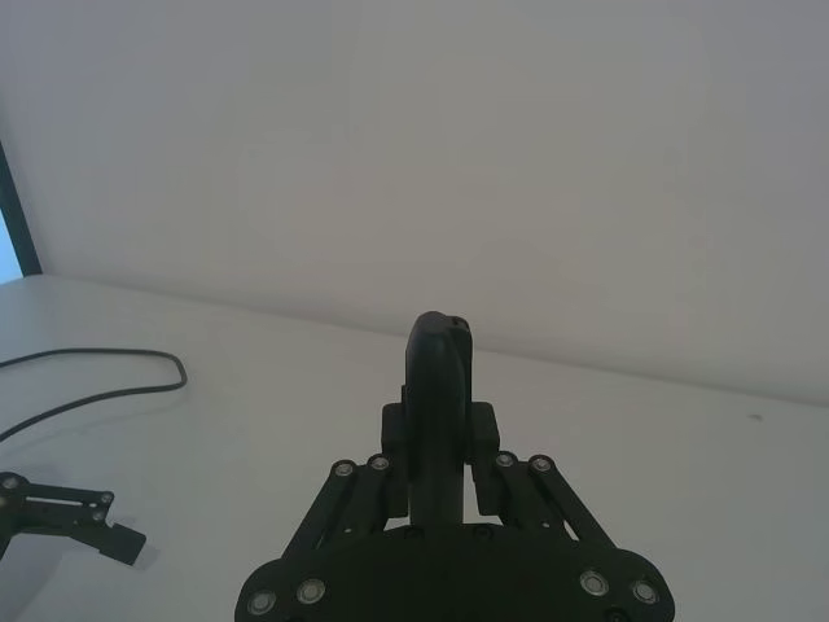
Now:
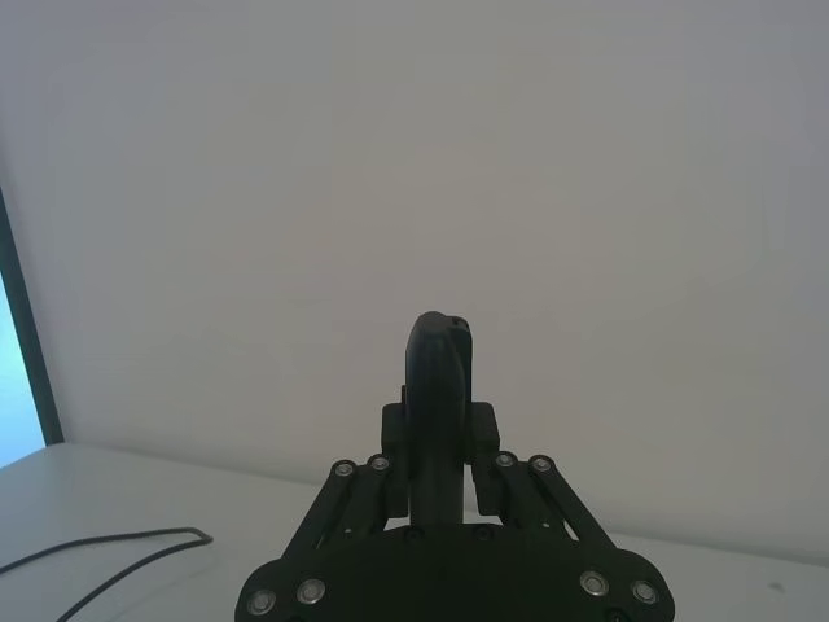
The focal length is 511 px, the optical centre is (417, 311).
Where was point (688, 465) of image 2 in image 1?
[687, 309]
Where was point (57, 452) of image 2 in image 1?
[33, 284]
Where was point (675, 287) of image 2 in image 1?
[706, 109]
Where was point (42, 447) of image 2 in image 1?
[18, 277]
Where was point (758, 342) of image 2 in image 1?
[783, 176]
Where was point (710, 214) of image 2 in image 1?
[761, 19]
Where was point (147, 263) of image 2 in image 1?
[118, 70]
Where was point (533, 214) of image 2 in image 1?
[559, 16]
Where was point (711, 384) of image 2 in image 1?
[725, 222]
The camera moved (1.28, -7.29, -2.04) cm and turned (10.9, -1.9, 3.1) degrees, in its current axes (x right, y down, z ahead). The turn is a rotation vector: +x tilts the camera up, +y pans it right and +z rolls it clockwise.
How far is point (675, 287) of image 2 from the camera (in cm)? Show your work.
Match in image 1: (706, 109)
Lens distortion: small
Corrected for the turn = (706, 109) rotated by (-10.9, 1.9, -3.1) degrees = (703, 197)
Shift in y = 197 - 287 = -90 px
Pixels from centre = 197 - 311 = -114 px
Depth = (focal length × move down - pixels from centre × move ahead) / shift = (511 × (-7.29) - (-114) × (-2.04)) / (-90) = (-3725.19 - 232.56) / (-90) = -3957.75 / (-90) = 44.0 cm
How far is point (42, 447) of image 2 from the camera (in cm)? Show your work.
Match in image 1: (18, 277)
Lens distortion: small
Corrected for the turn = (18, 277) rotated by (-10.9, 1.9, -3.1) degrees = (42, 395)
Shift in y = 395 - 447 = -52 px
Pixels from centre = 395 - 311 = 84 px
Depth = (focal length × move down - pixels from centre × move ahead) / shift = (511 × (-7.29) - 84 × (-2.04)) / (-52) = (-3725.19 - (-171.36)) / (-52) = -3553.83 / (-52) = 68.3 cm
